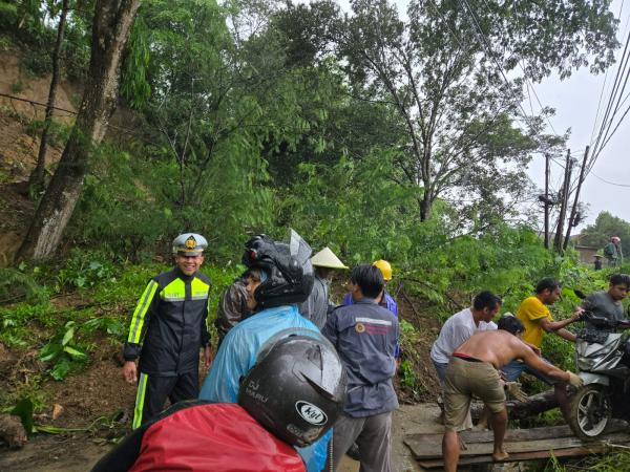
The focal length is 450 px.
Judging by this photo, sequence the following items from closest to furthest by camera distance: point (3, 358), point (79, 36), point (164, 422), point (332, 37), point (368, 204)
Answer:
point (164, 422), point (3, 358), point (368, 204), point (79, 36), point (332, 37)

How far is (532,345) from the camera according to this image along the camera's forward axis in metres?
5.30

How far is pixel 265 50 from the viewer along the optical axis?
7844mm

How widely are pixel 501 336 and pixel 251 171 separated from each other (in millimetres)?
4573

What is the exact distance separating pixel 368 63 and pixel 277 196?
10.5m

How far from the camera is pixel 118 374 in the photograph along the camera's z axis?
16.1 ft

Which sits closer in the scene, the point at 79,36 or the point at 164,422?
the point at 164,422

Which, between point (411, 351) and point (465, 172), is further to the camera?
point (465, 172)

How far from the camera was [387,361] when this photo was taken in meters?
3.14

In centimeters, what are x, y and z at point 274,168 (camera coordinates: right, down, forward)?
(-137, -229, 1524)

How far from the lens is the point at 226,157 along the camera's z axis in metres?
6.96

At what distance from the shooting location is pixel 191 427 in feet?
3.40

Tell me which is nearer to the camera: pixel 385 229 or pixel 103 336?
pixel 103 336

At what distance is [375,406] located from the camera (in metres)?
3.07

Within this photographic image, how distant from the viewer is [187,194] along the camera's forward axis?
706 cm

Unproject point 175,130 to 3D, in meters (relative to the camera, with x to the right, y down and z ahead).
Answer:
(-2.33, -1.77, 7.56)

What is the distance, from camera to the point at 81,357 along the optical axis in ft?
16.1

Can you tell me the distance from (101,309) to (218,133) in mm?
3181

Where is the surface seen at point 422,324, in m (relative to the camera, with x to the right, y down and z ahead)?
(1.93, 1.59, 8.10)

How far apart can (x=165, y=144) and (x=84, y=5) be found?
3.39 meters

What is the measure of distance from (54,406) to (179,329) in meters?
1.97

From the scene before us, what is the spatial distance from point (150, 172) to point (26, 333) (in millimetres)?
2831

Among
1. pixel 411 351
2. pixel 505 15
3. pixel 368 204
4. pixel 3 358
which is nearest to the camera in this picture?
pixel 3 358
